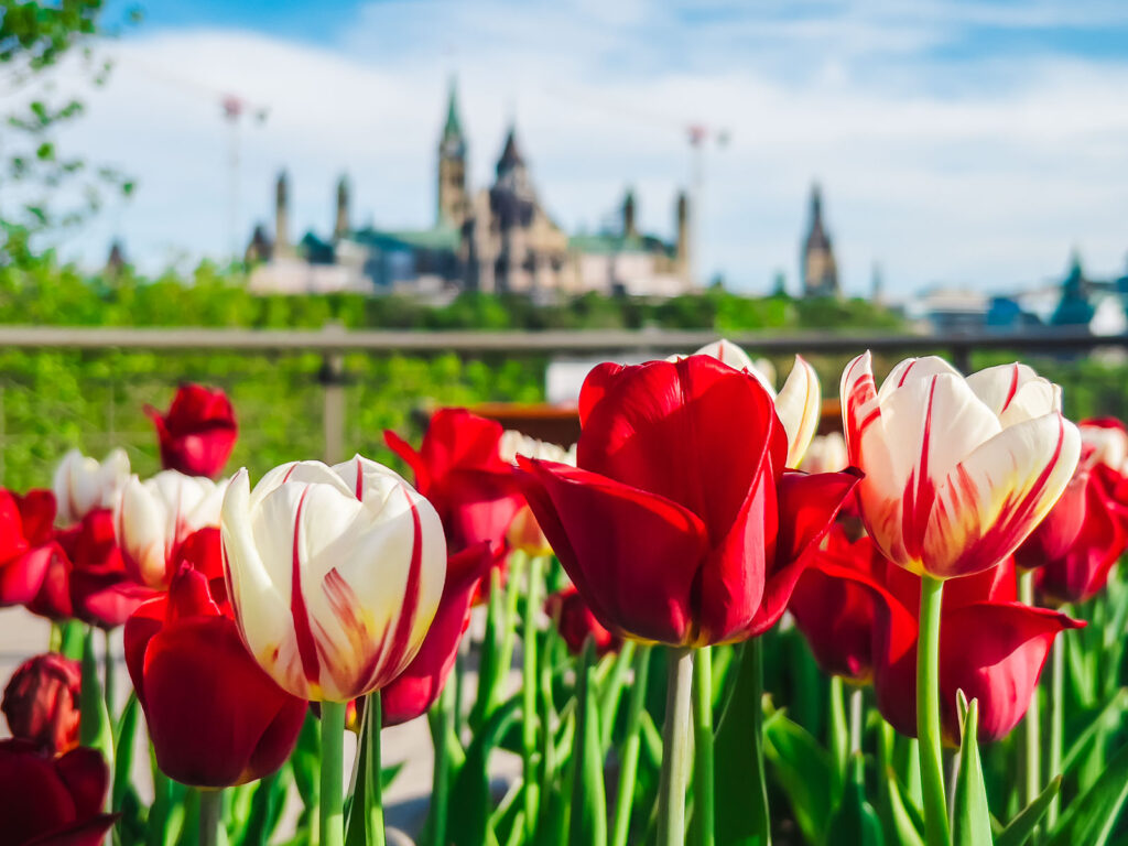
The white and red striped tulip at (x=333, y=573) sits 42.4 centimetres from the camera.
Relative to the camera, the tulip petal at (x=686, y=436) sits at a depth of 44.7 centimetres.
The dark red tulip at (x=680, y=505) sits 43.8 centimetres from the camera.
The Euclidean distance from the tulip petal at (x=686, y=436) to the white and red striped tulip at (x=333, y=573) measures 9.4 centimetres.
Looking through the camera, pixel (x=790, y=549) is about 45.4 centimetres away.
